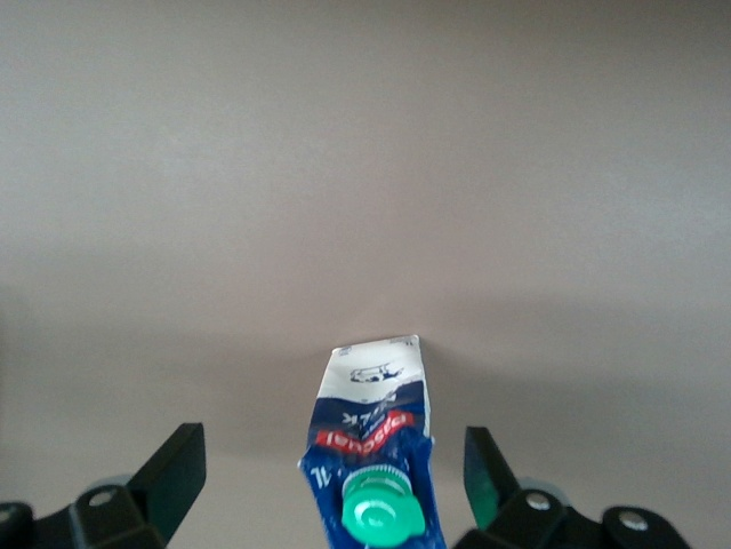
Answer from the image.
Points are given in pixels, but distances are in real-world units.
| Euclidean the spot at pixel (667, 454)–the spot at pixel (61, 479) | 54.8 centimetres. |
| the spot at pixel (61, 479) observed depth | 41.2 centimetres. |
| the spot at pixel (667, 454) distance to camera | 37.5 centimetres. |
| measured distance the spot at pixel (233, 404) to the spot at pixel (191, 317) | 8.6 centimetres. |
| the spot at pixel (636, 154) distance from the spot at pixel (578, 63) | 8.5 centimetres. |
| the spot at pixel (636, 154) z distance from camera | 34.7 centimetres. |
